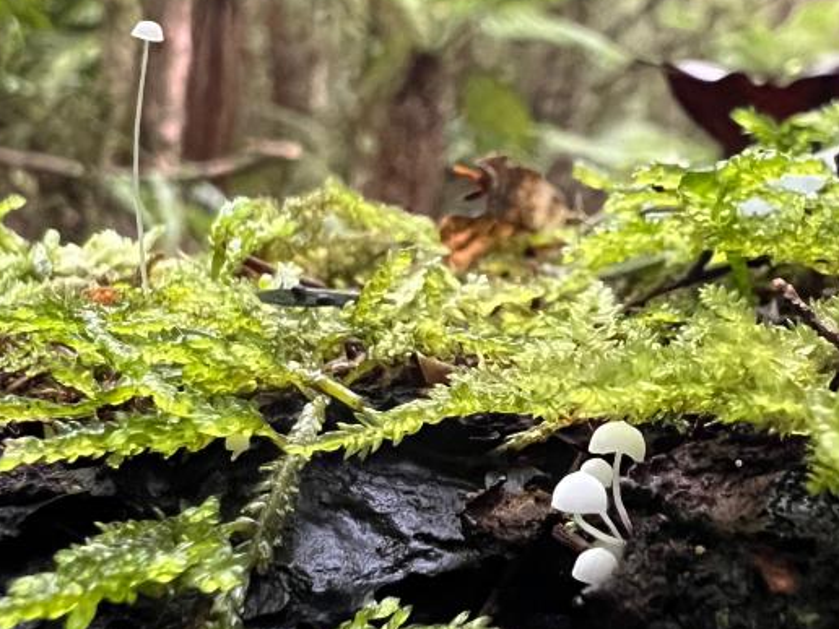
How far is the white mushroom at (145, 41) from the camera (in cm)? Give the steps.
Edge pixels: (147, 19), (147, 283)
Physical size ≈ 4.3 cm
Apparent size = 283 - 19 = 264 px
Focal length ≈ 1120 px
Distance from the camera = focal length · physical size / apparent size = 1120 · 4.3 / 264 = 18.2 cm
